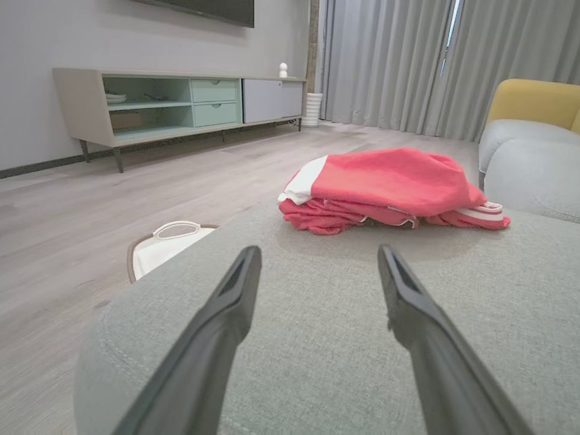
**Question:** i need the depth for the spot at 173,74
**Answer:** around 1799 millimetres

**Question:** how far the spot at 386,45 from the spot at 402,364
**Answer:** around 4022 millimetres

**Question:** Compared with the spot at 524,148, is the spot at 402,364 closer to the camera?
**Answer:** yes

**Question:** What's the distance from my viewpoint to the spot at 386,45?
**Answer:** around 3430 millimetres

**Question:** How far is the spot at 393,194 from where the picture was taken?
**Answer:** around 299 millimetres

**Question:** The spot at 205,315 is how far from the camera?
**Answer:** around 76 millimetres

